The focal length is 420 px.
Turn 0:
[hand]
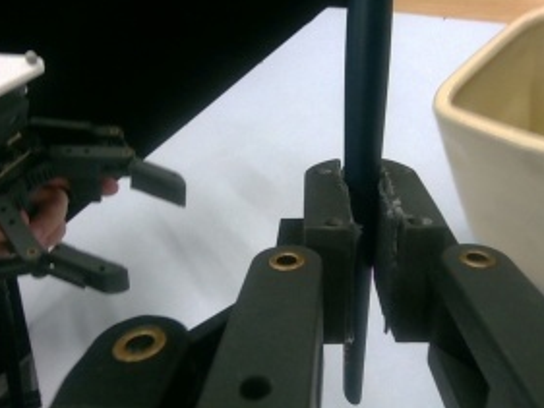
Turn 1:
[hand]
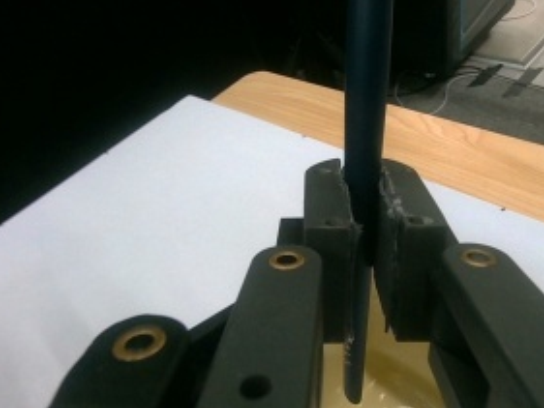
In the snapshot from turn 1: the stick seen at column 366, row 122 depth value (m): 0.090
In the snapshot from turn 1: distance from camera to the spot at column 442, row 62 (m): 1.485
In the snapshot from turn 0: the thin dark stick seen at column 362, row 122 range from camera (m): 0.090
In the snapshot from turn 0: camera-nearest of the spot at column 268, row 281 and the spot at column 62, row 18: spot at column 268, row 281
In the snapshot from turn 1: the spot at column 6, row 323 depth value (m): 0.359
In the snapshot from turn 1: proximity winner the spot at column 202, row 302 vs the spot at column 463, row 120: spot at column 202, row 302
